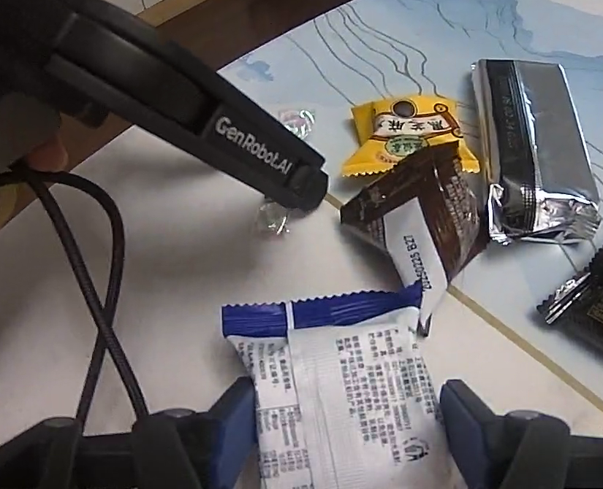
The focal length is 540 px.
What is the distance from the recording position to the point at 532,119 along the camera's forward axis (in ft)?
0.748

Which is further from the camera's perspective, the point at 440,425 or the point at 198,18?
the point at 198,18

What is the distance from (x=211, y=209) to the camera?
0.249 m

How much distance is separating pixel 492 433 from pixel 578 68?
0.266 meters

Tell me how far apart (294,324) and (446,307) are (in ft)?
0.246

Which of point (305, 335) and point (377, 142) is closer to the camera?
point (305, 335)

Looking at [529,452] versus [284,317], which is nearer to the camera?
[529,452]

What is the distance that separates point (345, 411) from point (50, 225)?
195 mm

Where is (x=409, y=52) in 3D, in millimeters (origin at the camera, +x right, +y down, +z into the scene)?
(62, -114, 305)

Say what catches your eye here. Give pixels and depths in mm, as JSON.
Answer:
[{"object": "white-and-blue packet", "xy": [346, 415], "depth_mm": 135}]

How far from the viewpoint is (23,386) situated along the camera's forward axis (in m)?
0.206

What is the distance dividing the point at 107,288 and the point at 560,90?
232 mm

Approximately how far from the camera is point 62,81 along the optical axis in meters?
0.109

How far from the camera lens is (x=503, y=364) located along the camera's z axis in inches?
7.26

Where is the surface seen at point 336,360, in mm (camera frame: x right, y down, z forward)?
(9, 31, 144)

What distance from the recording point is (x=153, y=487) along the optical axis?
7.0 cm

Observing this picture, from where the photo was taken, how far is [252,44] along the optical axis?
64.90 inches

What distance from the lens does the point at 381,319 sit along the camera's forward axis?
15.1cm
